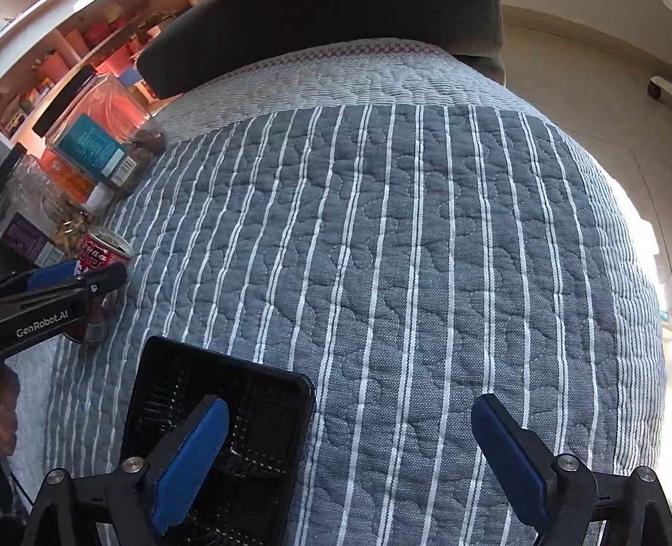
For this image, determine the depth of pixel (471,313).
=> I'd say 156 mm.
I need to know which is nearer the camera, pixel (361,528) or pixel (398,236).
=> It looks like pixel (361,528) is nearer.
Now find how far pixel (352,231) is from pixel (361,528).
=> About 171 mm, straight-line.
